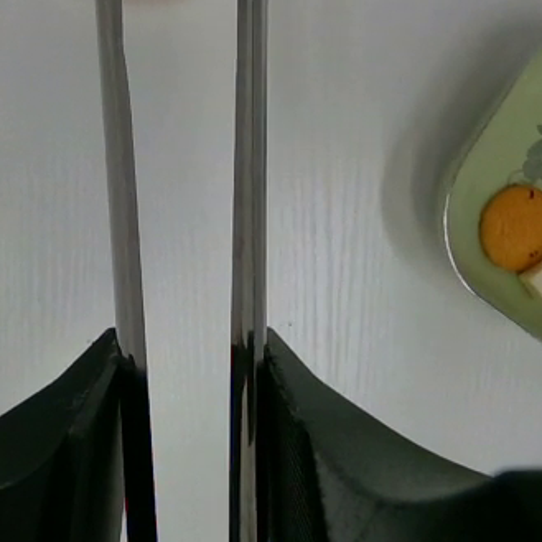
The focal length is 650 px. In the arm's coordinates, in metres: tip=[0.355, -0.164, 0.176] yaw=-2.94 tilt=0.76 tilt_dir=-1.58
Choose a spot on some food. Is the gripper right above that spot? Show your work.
Food: at (516, 228)
Spot straight below the gripper: (130, 260)
Error right in the picture ≈ 0.195 m
Error up in the picture ≈ 0.011 m
Picture right, in the arm's axes = (cos(yaw), sin(yaw)) = (cos(-2.94), sin(-2.94)) = (-0.980, -0.200)
Picture up, in the arm's axes = (-sin(yaw), cos(yaw)) = (0.200, -0.980)
Move = error right * picture right + error up * picture up = 0.195 * (-0.980, -0.200) + 0.011 * (0.200, -0.980) = (-0.189, -0.050) m
Target = tip + move = (0.355, -0.164) + (-0.189, -0.050) = (0.166, -0.214) m
Length of the move = sqrt((-0.189)^2 + (-0.050)^2) = 0.196 m
Lined up (within 0.02 m)? 0.196 >= 0.02, so no
